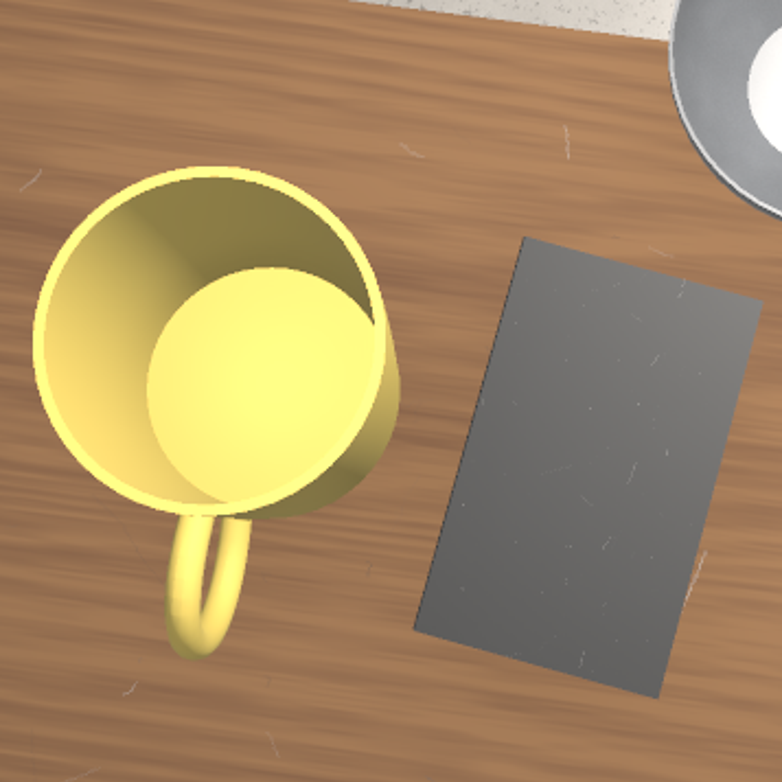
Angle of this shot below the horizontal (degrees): 82
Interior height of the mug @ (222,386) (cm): 11.2
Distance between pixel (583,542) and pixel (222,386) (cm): 15.8
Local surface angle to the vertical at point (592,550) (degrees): 90
